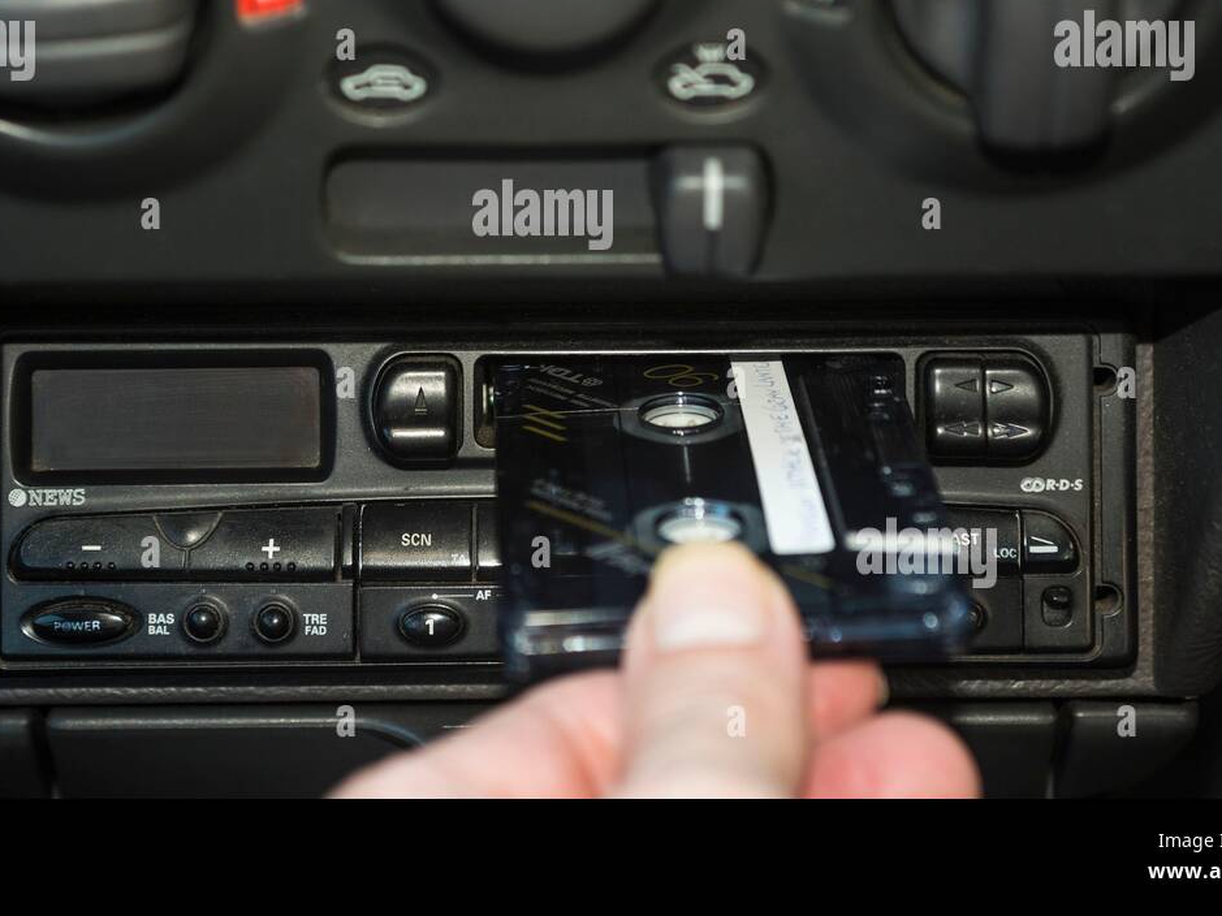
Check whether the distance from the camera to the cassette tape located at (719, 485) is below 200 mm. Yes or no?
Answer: No.
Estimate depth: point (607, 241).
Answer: 39 cm from the camera.
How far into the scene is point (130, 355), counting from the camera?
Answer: That's 41 cm.
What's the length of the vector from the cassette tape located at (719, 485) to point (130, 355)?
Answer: Just about 10 cm.
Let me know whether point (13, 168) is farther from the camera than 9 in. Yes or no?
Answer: Yes.
